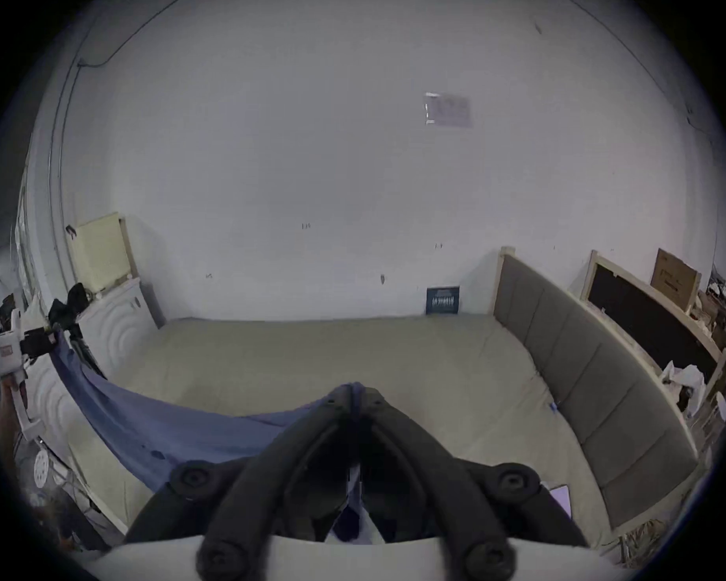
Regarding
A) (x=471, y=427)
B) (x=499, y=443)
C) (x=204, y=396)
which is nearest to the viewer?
(x=499, y=443)

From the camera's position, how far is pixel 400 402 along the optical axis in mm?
631

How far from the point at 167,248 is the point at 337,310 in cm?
113.4

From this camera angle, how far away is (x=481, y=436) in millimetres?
472

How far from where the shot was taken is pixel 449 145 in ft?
2.645

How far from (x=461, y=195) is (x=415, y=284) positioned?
1.592 ft

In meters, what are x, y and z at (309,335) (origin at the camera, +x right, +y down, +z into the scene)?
(-0.249, 0.210, 1.000)

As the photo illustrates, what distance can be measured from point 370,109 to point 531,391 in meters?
1.223

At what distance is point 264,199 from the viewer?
920mm

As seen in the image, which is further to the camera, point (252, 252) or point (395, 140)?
point (252, 252)

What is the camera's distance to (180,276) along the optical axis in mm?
1089

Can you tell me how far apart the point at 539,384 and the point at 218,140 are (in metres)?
1.676

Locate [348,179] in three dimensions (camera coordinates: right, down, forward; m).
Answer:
(-0.061, -0.477, 0.889)

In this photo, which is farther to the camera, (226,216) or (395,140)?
(226,216)

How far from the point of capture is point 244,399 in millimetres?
645

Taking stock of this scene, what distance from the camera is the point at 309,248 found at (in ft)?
3.346

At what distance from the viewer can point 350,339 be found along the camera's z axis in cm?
96.0

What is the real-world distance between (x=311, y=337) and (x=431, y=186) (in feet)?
2.832

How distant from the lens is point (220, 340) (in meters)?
0.974

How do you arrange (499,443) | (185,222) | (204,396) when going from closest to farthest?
1. (499,443)
2. (204,396)
3. (185,222)

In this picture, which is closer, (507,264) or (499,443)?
(499,443)

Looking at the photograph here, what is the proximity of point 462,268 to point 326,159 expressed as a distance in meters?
0.820

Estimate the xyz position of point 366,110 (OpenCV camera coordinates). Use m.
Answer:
(0.017, -0.766, 0.754)
